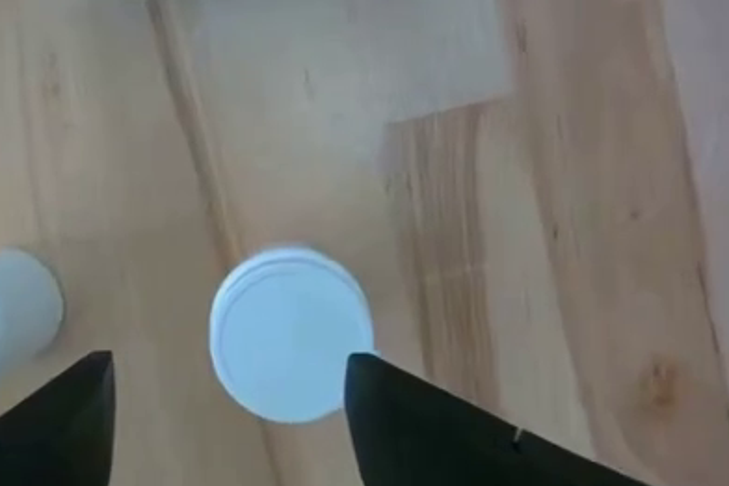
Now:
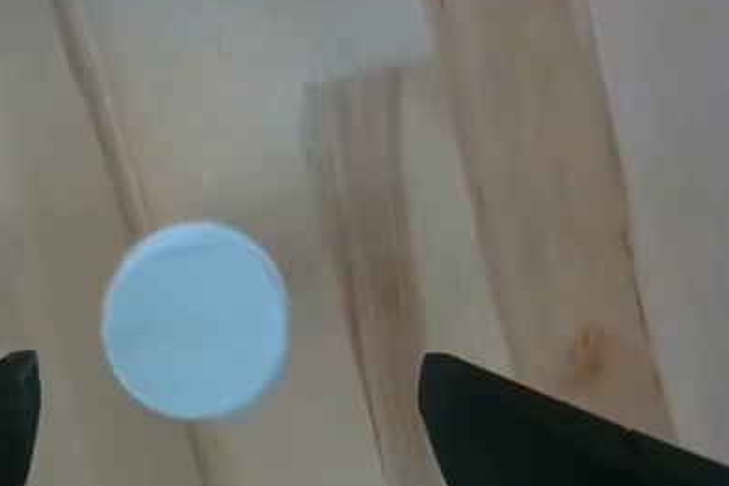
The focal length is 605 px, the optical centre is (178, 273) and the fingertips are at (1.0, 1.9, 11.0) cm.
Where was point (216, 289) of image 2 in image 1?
[310, 309]
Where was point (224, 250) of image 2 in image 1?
[314, 275]
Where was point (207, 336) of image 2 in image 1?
[301, 350]
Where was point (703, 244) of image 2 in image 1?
out of view
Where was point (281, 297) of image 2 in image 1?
[365, 316]
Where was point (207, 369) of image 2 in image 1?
[300, 379]
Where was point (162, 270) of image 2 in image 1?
[264, 291]
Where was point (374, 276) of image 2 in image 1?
[448, 299]
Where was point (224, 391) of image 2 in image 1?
[312, 401]
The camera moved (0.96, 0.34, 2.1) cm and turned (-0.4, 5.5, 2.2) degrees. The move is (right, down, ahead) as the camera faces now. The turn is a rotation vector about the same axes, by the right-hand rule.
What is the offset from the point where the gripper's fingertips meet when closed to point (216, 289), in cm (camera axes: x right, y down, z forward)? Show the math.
Match in image 1: (310, 309)
Lens distortion: small
Corrected for the turn = (310, 309) rotated by (0.4, -5.5, -2.2) degrees = (251, 300)
Shift in x = 251 - 216 = 35 px
Pixels from centre = 251 - 178 = 73 px
Depth = (focal length · move right - pixels from centre · move ahead) / shift = (605 · 0.96 - 73 · 2.1) / 35 = (580.8 - 153.3) / 35 = 427.5 / 35 = 12.2 cm
Right of the camera = (x - centre x) · depth / focal length = (216 - 178) · 12.2 / 605 = 0.8 cm
Down from the camera = (y - centre y) · depth / focal length = (289 - 273) · 12.2 / 605 = 0.3 cm
From the fingertips = (right, down, depth) - fingertips = (0.8, 0.3, 12.2) - (1.0, 1.9, 11.0) = (-0.2, -1.6, 1.2) cm
Would the fingertips close on that exact spot? no
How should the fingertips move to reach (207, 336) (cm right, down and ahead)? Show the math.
Match in image 1: (301, 350)
Lens distortion: small
Corrected for the turn = (301, 350) rotated by (0.4, -5.5, -2.2) degrees = (244, 341)
Shift in x = 244 - 207 = 37 px
Pixels from centre = 244 - 178 = 66 px
Depth = (focal length · move right - pixels from centre · move ahead) / shift = (605 · 0.96 - 66 · 2.1) / 37 = (580.8 - 138.6) / 37 = 442.2 / 37 = 12.0 cm
Right of the camera = (x - centre x) · depth / focal length = (207 - 178) · 12.0 / 605 = 0.6 cm
Down from the camera = (y - centre y) · depth / focal length = (336 - 273) · 12.0 / 605 = 1.2 cm
From the fingertips = (right, down, depth) - fingertips = (0.6, 1.2, 12.0) - (1.0, 1.9, 11.0) = (-0.4, -0.7, 1.0) cm
Would the fingertips close on that exact spot? maybe
